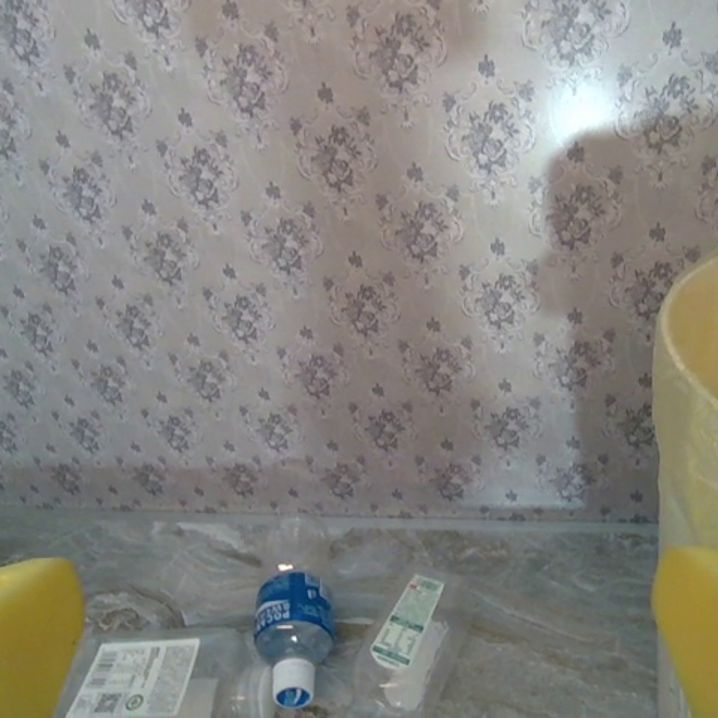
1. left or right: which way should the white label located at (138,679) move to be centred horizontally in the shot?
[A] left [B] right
[B]
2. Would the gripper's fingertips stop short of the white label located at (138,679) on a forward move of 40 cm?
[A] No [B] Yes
[A]
